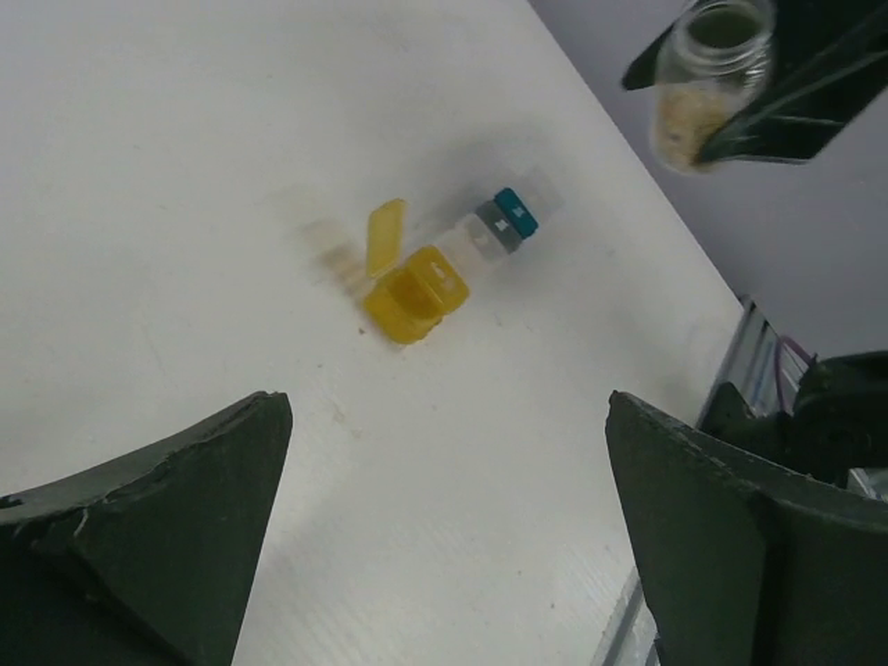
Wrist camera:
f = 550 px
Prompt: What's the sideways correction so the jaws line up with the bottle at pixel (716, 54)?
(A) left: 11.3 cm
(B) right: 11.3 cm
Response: B

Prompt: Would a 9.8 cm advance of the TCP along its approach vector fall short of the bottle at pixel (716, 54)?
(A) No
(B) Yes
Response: B

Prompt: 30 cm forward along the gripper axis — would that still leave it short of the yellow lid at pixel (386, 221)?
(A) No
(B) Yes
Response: A

